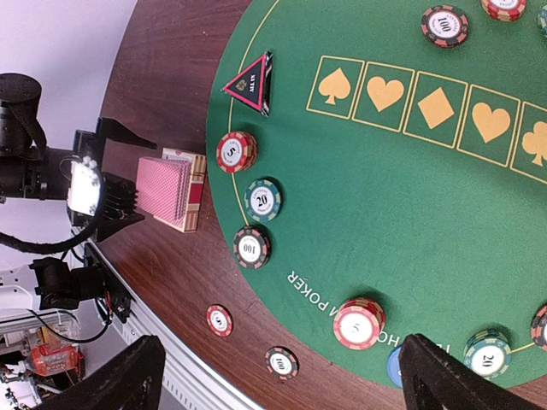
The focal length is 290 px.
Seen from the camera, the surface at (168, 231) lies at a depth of 36.7 centimetres.
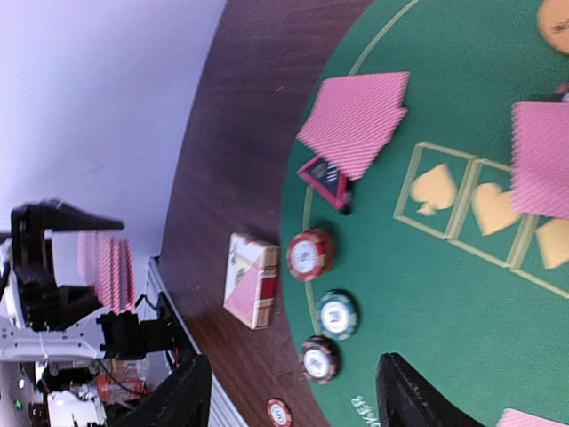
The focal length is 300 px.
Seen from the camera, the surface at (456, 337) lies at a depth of 16.2 centimetres.
